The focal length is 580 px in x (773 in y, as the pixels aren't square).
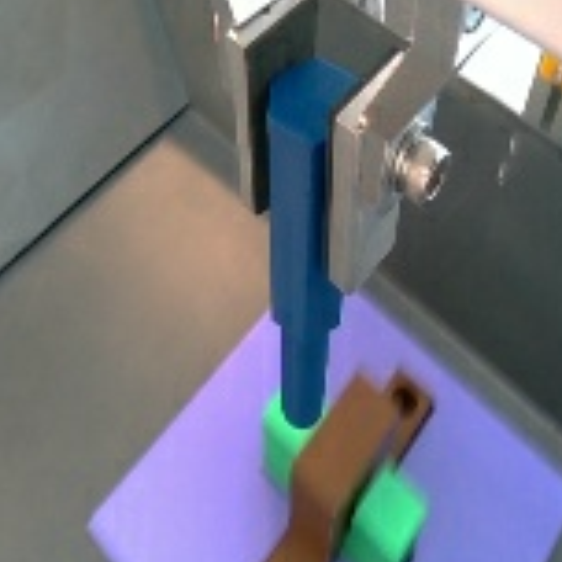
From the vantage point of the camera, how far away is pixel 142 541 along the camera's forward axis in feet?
1.173

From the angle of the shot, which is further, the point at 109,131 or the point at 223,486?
the point at 109,131

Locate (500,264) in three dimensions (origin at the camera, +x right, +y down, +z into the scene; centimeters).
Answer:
(17.0, -0.9, 44.6)

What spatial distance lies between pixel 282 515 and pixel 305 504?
0.197 ft

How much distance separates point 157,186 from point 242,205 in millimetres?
87

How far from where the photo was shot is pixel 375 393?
318mm

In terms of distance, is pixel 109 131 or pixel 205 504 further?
pixel 109 131

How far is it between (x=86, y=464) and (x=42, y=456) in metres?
0.036

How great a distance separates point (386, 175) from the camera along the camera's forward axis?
0.112m

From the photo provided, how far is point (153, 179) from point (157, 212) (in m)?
0.035

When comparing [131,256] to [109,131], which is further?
[109,131]

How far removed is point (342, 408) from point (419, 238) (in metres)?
0.209

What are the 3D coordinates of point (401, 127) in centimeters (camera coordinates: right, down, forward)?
(2.2, -2.1, 10.8)

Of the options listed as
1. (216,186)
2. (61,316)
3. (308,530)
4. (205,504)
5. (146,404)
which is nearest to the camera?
(308,530)

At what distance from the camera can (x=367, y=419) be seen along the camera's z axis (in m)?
0.311

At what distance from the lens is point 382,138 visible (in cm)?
10.8

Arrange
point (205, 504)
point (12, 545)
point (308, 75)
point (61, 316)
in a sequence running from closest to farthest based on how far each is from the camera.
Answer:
point (308, 75)
point (205, 504)
point (12, 545)
point (61, 316)

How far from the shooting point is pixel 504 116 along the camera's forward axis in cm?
41.3

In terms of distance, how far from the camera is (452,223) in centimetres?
46.4

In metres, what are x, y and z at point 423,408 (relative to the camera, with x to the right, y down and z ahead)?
(0.098, 0.066, 0.392)

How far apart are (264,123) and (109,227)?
0.444m

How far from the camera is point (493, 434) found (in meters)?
0.393

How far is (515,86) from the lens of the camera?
535 mm
